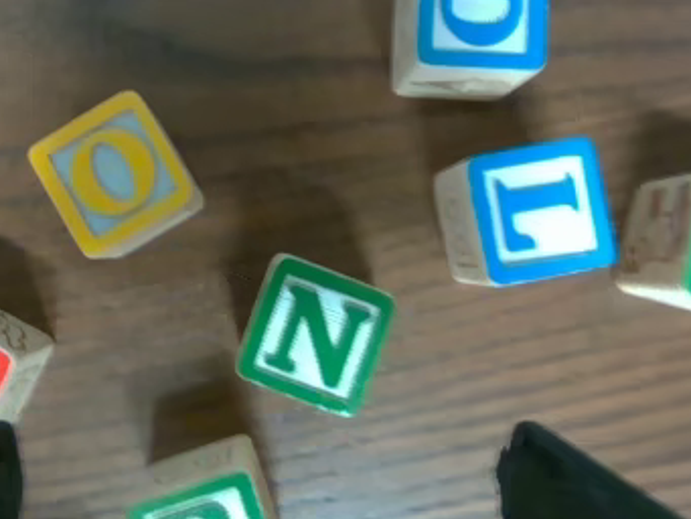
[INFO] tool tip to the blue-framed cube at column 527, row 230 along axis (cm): 6.3
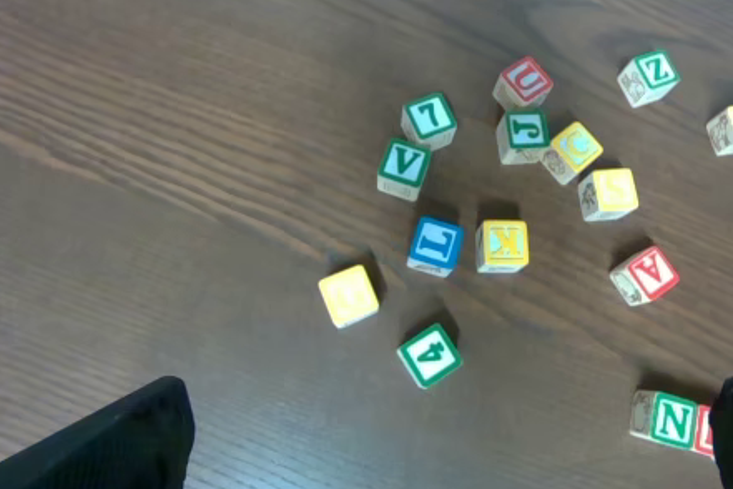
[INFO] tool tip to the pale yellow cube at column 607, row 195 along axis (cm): 28.0
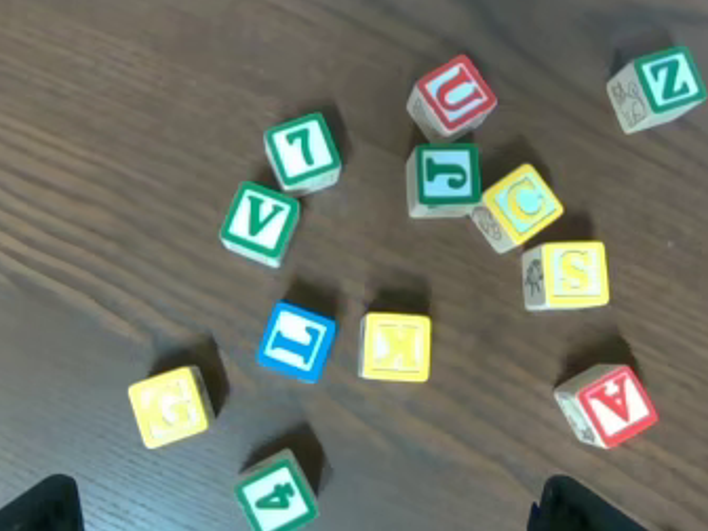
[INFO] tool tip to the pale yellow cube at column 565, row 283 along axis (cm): 21.6
